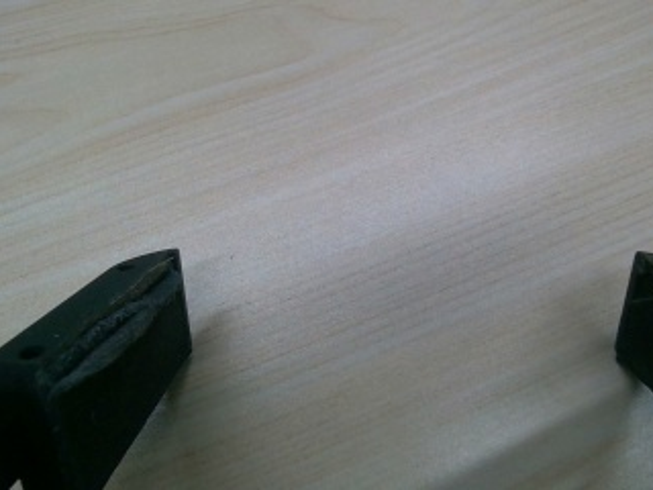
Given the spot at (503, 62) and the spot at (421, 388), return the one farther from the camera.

The spot at (503, 62) is further.

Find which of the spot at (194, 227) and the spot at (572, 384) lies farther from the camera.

the spot at (194, 227)

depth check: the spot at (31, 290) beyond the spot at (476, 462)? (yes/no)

Yes

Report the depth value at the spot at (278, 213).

It's 118mm away.

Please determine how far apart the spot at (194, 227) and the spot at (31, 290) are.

About 42mm apart.

